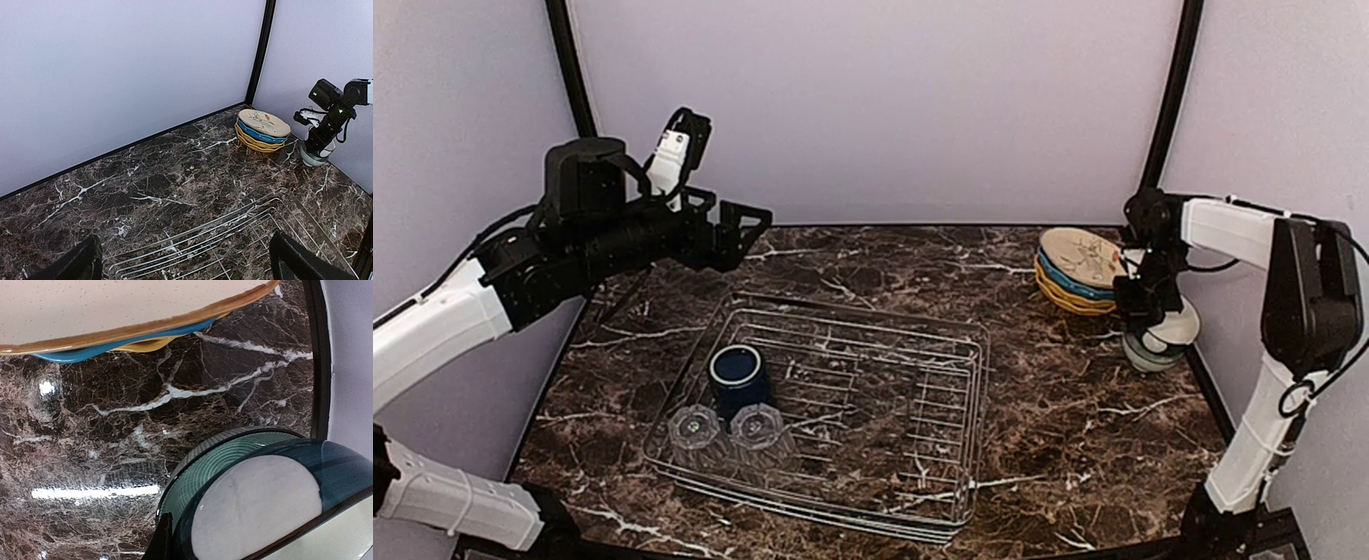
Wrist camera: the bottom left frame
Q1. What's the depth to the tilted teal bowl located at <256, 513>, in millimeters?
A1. 50 millimeters

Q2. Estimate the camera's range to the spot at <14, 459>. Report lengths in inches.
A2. 5.6 inches

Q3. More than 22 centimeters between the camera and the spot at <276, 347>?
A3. no

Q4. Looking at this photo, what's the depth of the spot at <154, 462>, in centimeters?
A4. 15.4 centimeters

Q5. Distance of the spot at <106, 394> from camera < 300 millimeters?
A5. yes

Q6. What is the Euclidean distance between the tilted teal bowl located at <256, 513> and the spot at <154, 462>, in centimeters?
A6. 11.2 centimeters

